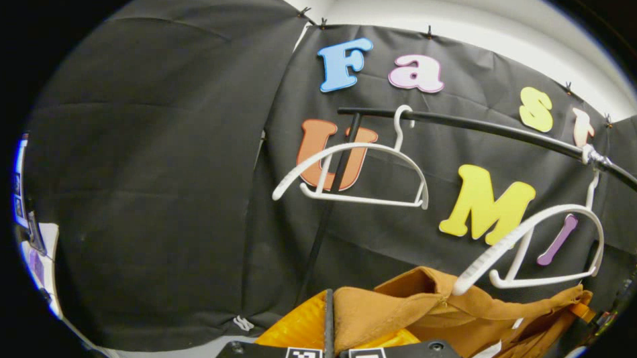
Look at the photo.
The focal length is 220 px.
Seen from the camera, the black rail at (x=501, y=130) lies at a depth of 8 in.
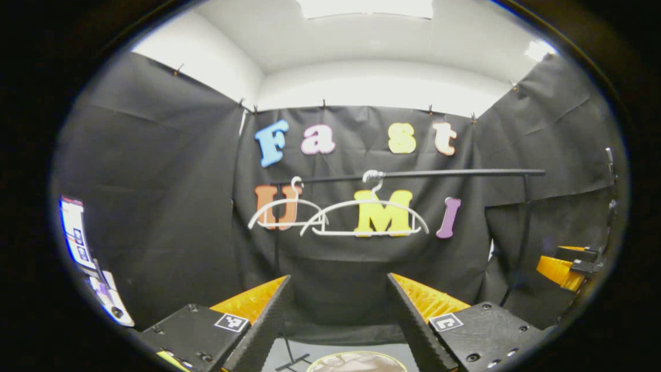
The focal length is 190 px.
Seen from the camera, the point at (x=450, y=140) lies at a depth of 41 in.
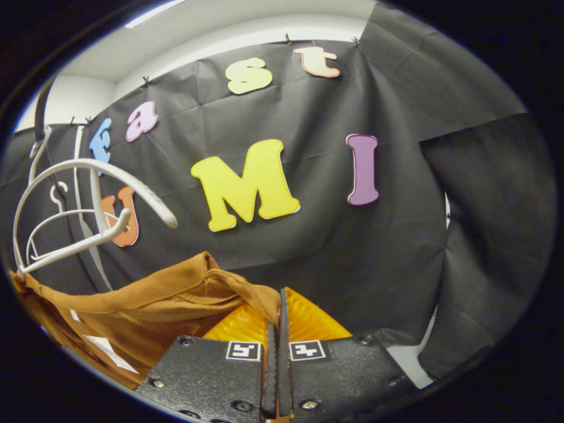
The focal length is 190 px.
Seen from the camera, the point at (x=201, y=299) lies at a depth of 5 in.
